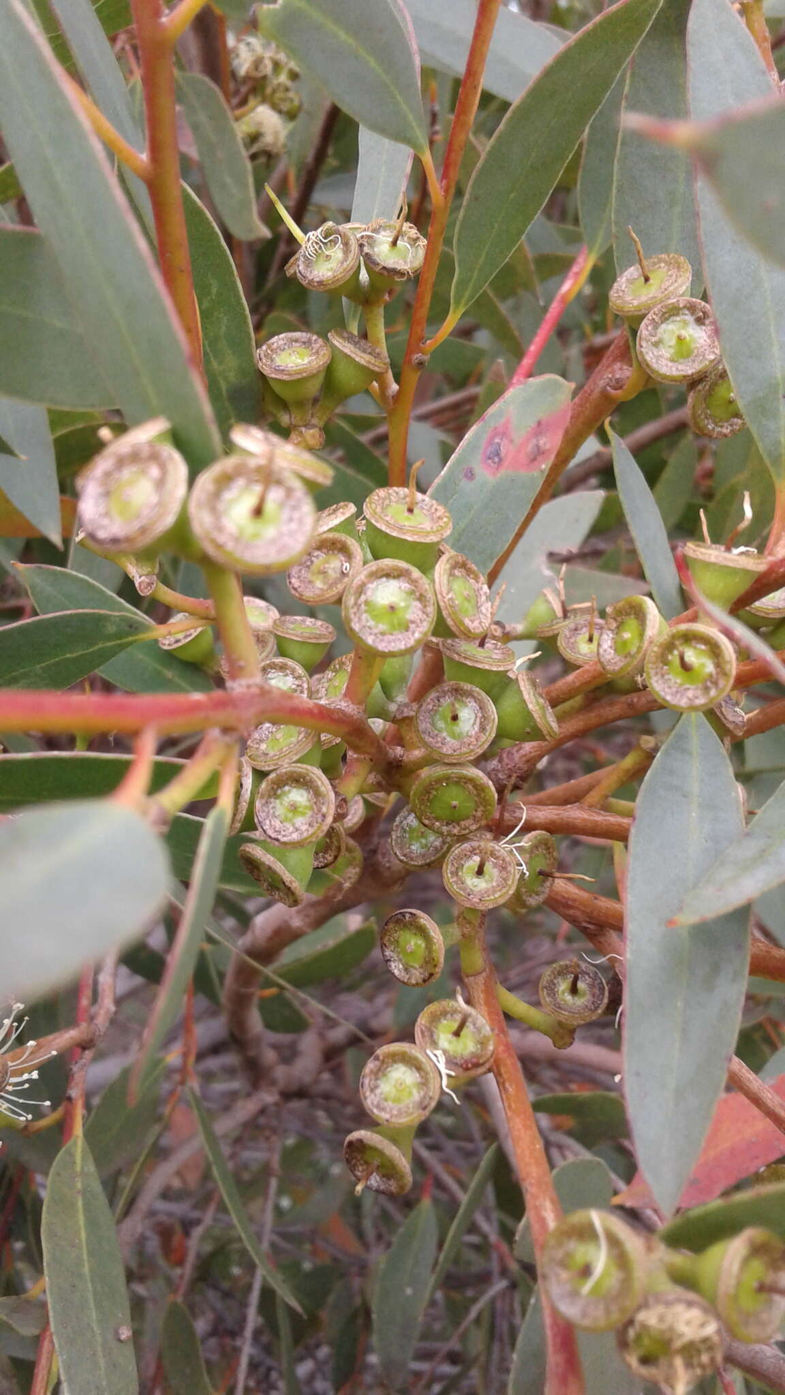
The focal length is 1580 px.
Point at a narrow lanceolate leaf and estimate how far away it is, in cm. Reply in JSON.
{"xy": [679, 960], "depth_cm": 18.4}
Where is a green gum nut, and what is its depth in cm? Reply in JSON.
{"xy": [135, 494], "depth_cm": 15.1}
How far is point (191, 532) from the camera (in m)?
0.155
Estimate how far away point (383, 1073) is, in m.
0.191
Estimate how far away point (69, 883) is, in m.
0.130
